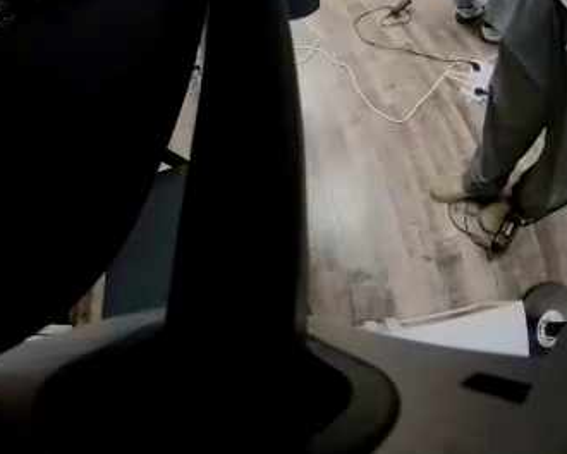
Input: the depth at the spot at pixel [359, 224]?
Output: Maybe 107.7 cm.
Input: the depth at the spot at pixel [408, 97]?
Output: Maybe 112.7 cm.
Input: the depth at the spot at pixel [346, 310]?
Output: Maybe 102.1 cm.
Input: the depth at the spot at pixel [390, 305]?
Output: Maybe 98.5 cm.
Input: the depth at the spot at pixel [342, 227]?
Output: Maybe 109.2 cm.
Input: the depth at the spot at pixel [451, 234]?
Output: Maybe 97.7 cm.
